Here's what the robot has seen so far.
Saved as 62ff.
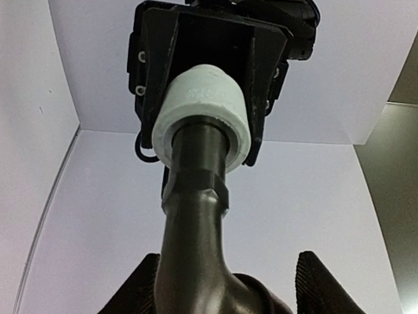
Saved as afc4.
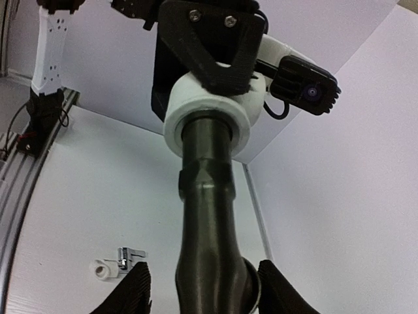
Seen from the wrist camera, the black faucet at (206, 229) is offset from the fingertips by 0.2 cm to the left.
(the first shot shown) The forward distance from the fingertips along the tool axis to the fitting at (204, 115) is 3.2 cm.
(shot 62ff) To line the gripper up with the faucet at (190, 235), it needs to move 1.2 cm to the left.
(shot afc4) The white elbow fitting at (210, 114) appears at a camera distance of 8.7 cm.
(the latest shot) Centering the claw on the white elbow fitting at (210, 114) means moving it 0.0 cm to the right and 6.4 cm up.
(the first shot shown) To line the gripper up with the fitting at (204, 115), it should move 1.2 cm to the left and 4.1 cm up.
